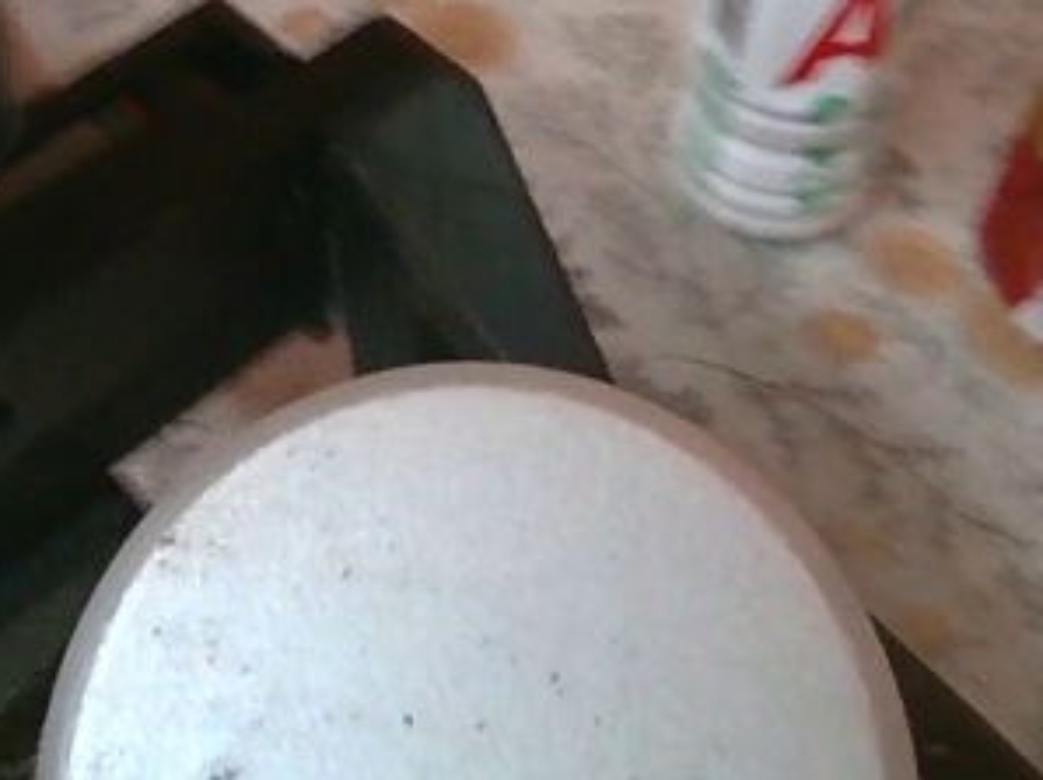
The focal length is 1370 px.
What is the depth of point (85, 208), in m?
0.146
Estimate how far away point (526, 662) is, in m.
0.065
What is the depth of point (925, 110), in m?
0.468
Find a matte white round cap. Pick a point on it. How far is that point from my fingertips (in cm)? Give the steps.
Where the fingertips would meet: pixel (460, 664), depth ~ 9.6 cm
Matte white round cap: pixel (477, 718), depth ~ 6.4 cm
Ahead = object depth - fingertip depth = 6.4 - 9.6 = -3.2 cm
Right of the fingertips ~ 0.0 cm
Down from the fingertips ~ -0.8 cm
Total distance = sqrt(ahead**2 + right**2 + down**2) = sqrt((-3.2)**2 + 0.0**2 + (-0.8)**2) = 3.3 cm
